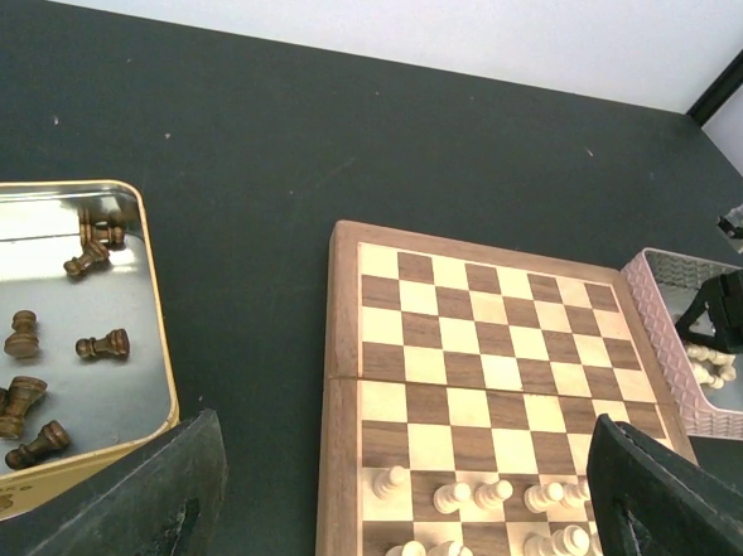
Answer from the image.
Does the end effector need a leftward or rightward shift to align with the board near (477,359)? Right
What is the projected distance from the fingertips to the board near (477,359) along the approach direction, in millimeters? 236 mm
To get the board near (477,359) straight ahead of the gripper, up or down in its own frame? Down
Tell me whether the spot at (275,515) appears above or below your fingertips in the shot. Below
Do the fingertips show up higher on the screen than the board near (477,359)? No
